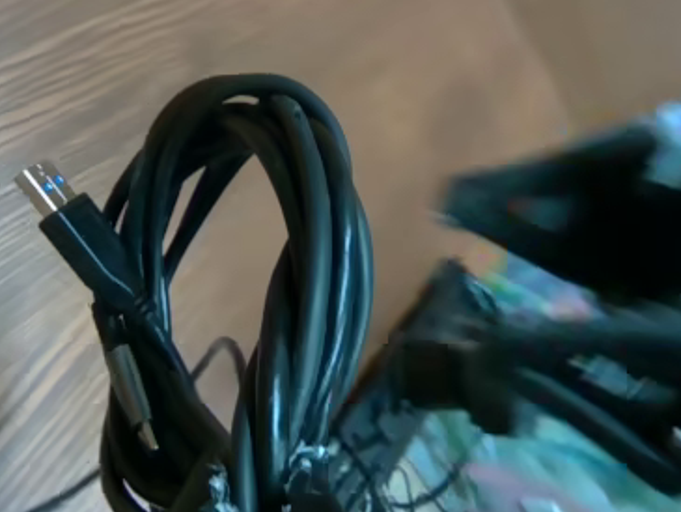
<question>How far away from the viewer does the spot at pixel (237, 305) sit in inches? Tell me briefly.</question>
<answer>Around 18.7 inches.</answer>
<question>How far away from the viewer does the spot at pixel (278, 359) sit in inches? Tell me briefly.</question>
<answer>Around 3.8 inches.</answer>
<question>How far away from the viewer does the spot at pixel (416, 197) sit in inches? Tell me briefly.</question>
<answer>Around 25.6 inches.</answer>
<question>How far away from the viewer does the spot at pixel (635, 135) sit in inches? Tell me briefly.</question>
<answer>Around 9.0 inches.</answer>
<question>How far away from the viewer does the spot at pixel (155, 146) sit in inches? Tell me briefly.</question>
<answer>Around 5.5 inches.</answer>
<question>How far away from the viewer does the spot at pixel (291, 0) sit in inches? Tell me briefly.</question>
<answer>Around 22.8 inches.</answer>
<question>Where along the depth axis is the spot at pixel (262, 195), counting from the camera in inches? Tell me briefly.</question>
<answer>20.2 inches.</answer>
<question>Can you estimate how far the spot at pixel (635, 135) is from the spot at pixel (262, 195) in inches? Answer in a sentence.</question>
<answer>I'd say 13.0 inches.</answer>
